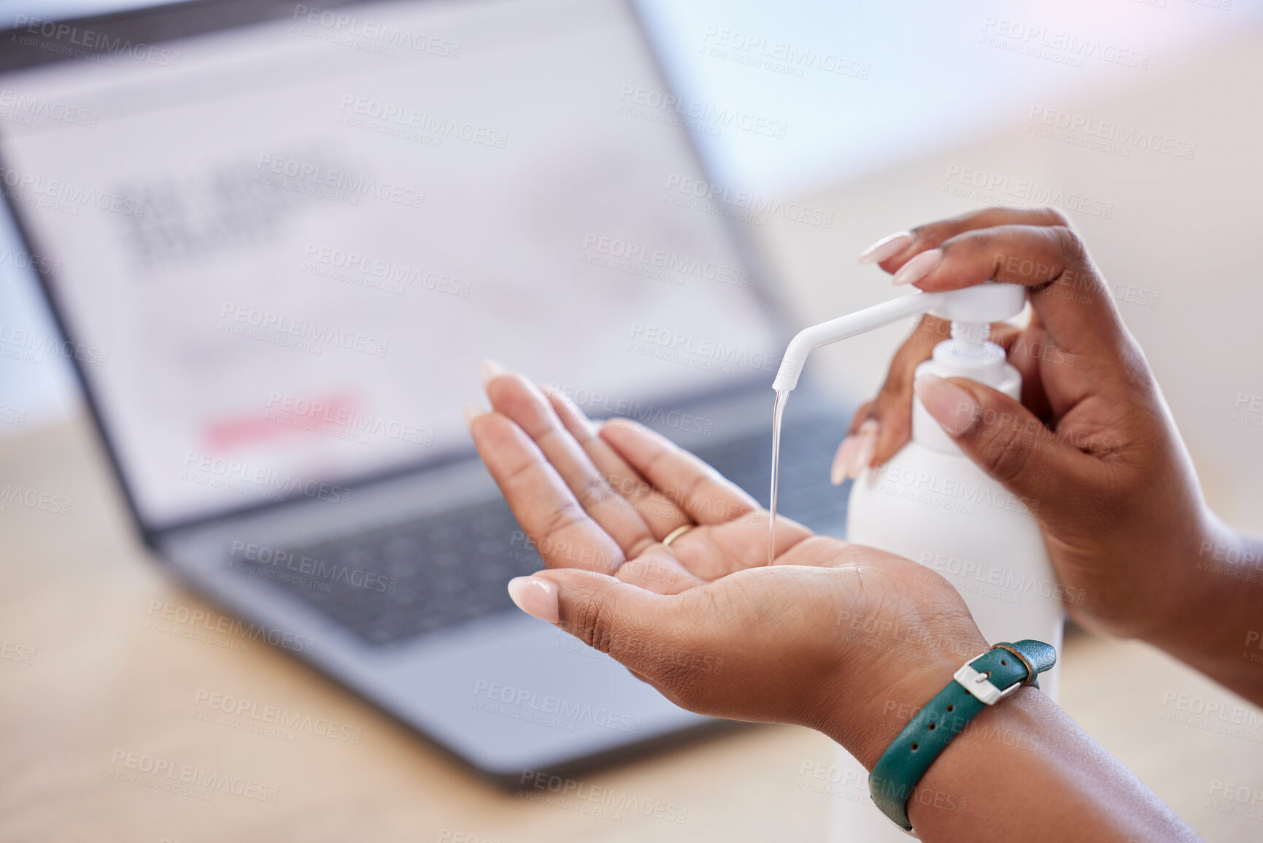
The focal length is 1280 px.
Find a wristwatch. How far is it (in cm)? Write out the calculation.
Pixel: (953, 720)
Opposite edges: (874, 799), (1031, 640)
Apparent span = √((1031 - 874)² + (799 - 640)²) = 223 px
True span ≈ 5.8 cm
Distance = focal length × true span / apparent span = 1280 × 5.8 / 223 = 33.3 cm
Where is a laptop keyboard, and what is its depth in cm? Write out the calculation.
Pixel: (497, 547)
Opposite edges: (239, 568), (830, 461)
Apparent span = √((830 - 239)² + (568 - 461)²) = 601 px
True span ≈ 26.6 cm
Distance = focal length × true span / apparent span = 1280 × 26.6 / 601 = 56.7 cm
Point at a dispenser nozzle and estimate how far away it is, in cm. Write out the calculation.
Pixel: (896, 310)
Opposite edges: (782, 358), (1022, 287)
Apparent span = √((1022 - 782)² + (358 - 287)²) = 250 px
True span ≈ 7.2 cm
Distance = focal length × true span / apparent span = 1280 × 7.2 / 250 = 36.9 cm
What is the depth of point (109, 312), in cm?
61.7
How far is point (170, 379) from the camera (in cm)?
63.2
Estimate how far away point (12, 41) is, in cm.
58.4
